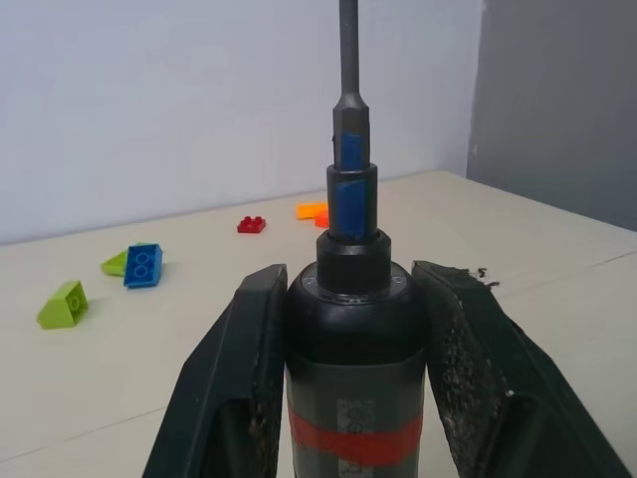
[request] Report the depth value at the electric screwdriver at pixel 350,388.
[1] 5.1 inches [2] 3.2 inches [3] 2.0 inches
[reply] 2
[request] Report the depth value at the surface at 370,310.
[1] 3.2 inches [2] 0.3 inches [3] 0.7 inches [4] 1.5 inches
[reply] 1
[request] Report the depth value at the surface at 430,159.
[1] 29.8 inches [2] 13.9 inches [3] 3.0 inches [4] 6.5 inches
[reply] 1
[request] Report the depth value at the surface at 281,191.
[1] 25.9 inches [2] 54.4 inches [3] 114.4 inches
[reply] 1
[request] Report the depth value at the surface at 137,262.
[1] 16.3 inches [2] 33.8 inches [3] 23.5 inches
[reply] 1
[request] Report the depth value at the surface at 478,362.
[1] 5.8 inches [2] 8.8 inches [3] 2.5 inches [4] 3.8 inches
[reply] 3
